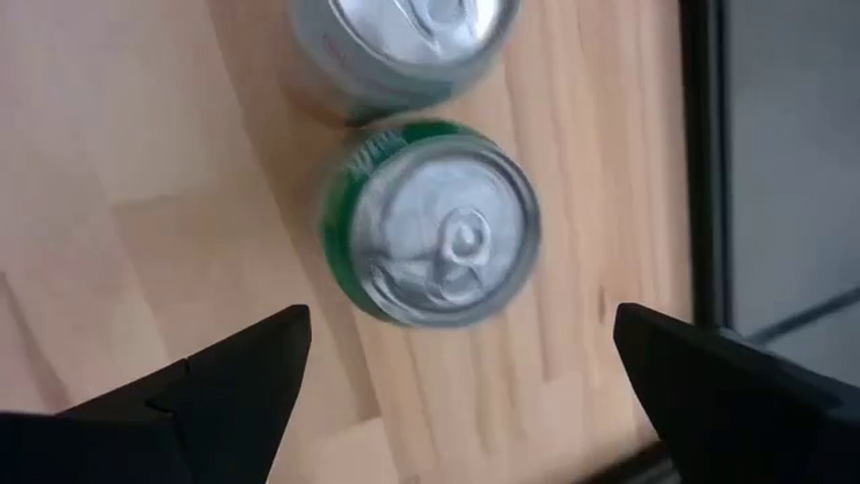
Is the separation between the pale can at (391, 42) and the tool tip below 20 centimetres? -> yep
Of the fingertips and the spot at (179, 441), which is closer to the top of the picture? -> the fingertips
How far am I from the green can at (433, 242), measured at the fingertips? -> 0.021 metres
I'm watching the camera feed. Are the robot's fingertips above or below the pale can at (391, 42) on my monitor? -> below
